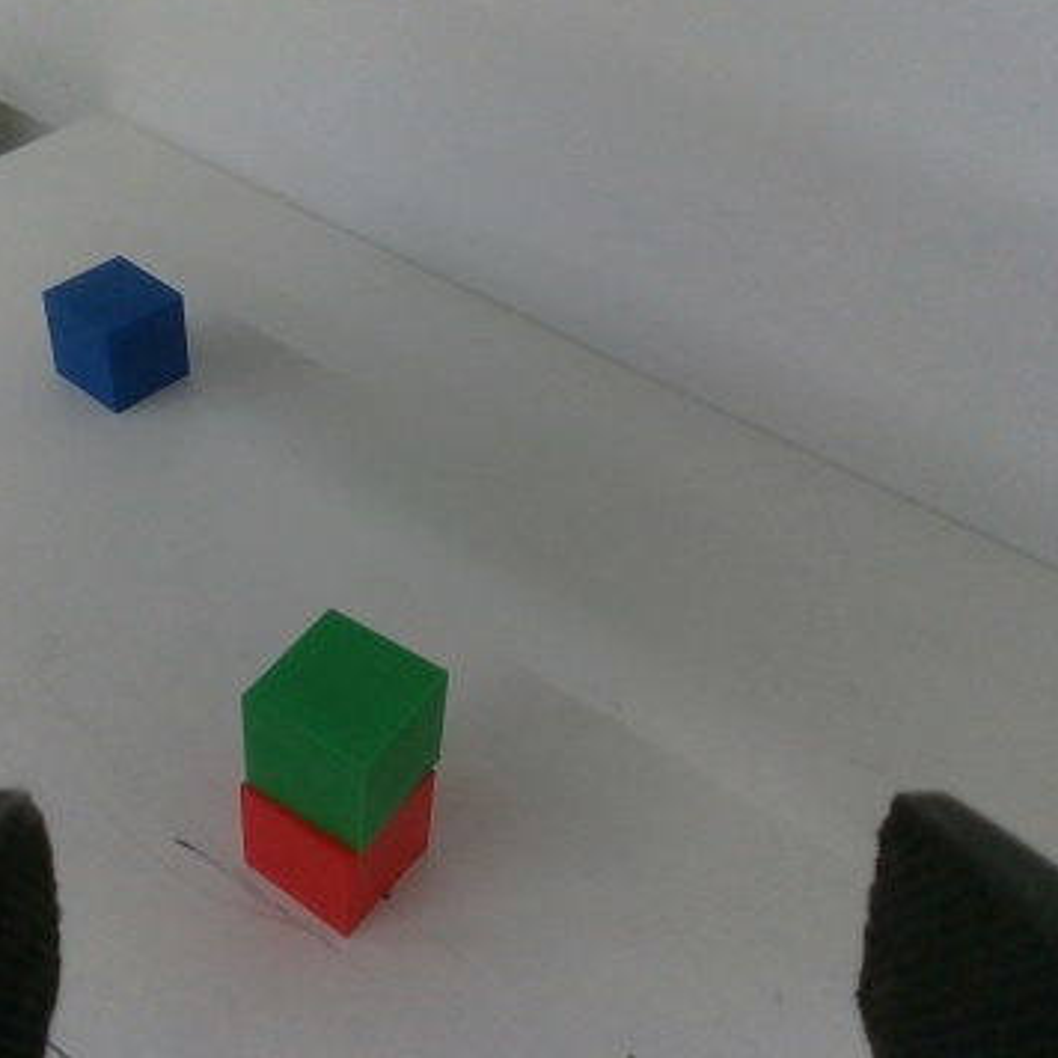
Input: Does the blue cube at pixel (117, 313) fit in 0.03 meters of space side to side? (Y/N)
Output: N
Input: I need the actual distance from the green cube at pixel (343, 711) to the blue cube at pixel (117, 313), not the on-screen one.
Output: I get 0.298 meters.
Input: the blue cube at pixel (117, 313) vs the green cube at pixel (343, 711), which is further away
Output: The blue cube is the more distant one.
